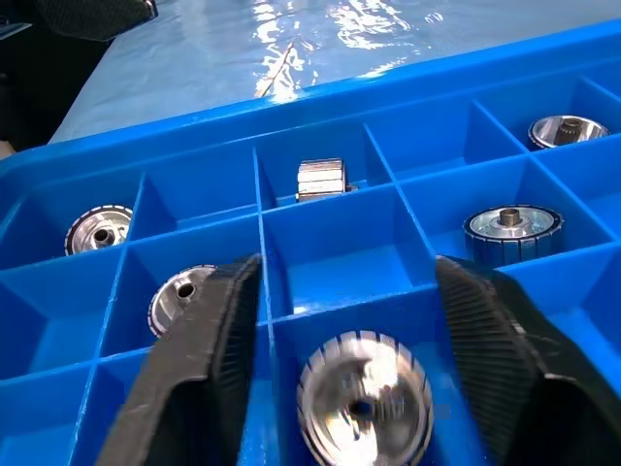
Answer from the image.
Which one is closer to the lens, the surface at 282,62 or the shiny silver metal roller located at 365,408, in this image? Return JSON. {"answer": "shiny silver metal roller located at 365,408"}
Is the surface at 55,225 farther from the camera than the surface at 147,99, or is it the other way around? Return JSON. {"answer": "surface at 147,99"}
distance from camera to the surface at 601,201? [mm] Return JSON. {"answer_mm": 162}
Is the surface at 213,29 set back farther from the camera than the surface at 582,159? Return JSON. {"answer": true}
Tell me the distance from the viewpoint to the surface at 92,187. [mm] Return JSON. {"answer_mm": 172}
